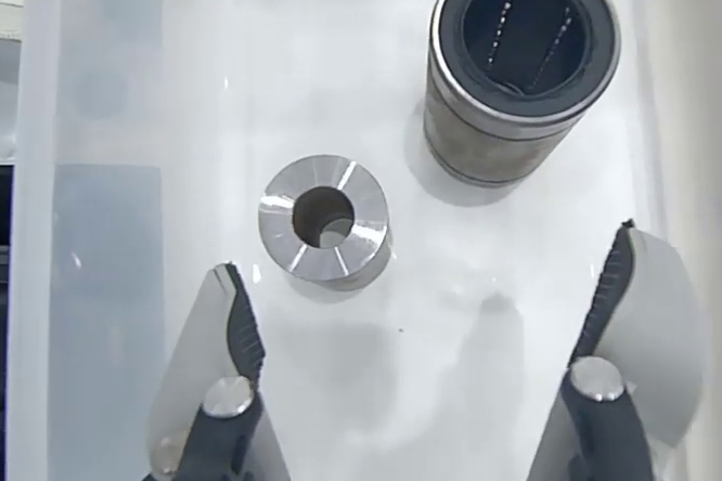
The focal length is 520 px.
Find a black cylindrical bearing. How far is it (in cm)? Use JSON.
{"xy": [523, 33], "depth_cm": 15.9}
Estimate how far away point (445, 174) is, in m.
0.204
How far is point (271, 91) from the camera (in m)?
0.206
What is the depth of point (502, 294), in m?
0.199
